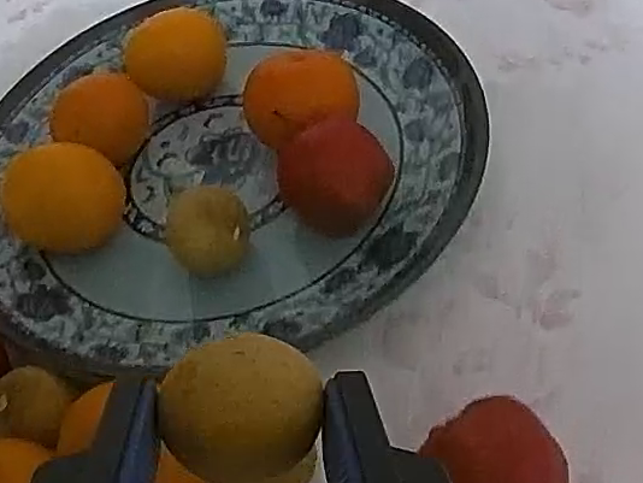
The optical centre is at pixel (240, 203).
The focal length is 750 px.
[request] Give three numbers, x, y, z, in mm: the position of the red apple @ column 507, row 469 relative to the camera, with axes x right, y up, z backward.
[reply] (52, -51, -134)
